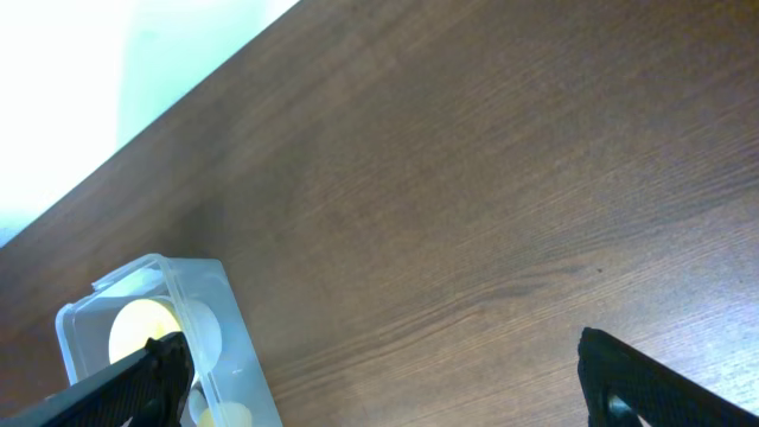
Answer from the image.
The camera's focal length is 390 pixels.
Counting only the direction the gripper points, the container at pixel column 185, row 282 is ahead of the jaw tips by 0.27 metres.
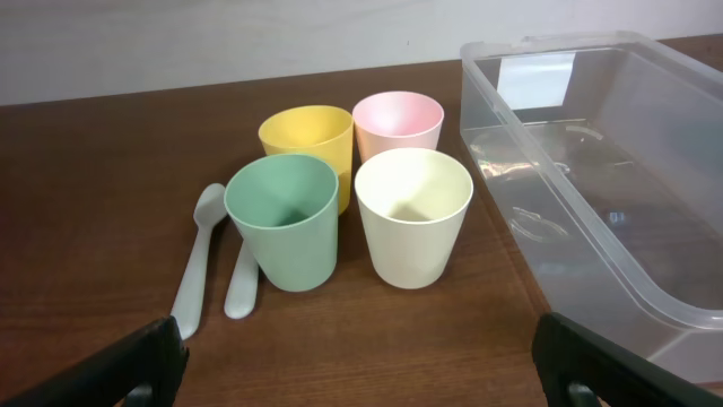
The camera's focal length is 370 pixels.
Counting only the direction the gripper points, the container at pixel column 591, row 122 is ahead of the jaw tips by 0.36 metres.
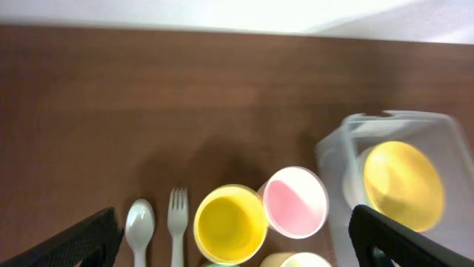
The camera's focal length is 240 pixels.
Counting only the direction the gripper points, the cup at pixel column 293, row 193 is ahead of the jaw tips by 0.17 metres.
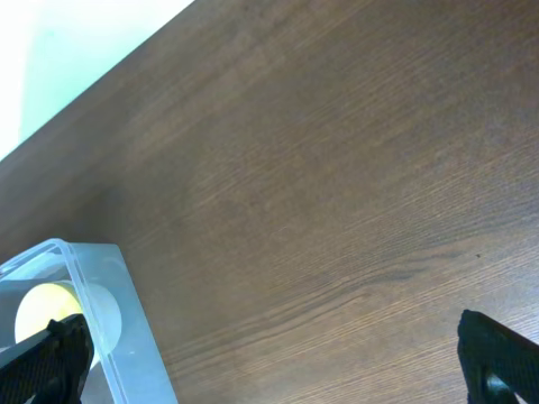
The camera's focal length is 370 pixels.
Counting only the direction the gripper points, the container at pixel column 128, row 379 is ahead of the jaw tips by 0.21 metres.
